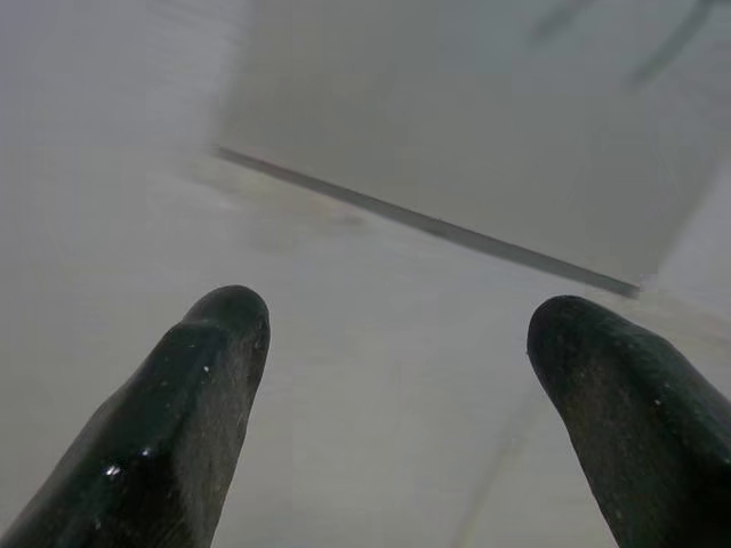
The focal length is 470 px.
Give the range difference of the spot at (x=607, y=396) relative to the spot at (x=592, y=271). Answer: approximately -24.9 centimetres
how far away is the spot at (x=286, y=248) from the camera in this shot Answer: approximately 30.5 centimetres
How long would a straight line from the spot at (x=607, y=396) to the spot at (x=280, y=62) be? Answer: approximately 24.9 centimetres
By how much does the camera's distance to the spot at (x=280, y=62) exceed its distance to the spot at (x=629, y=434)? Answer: approximately 19.3 centimetres
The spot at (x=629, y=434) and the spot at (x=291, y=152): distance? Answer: approximately 24.9 centimetres
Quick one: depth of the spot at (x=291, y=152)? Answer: approximately 28.0 centimetres
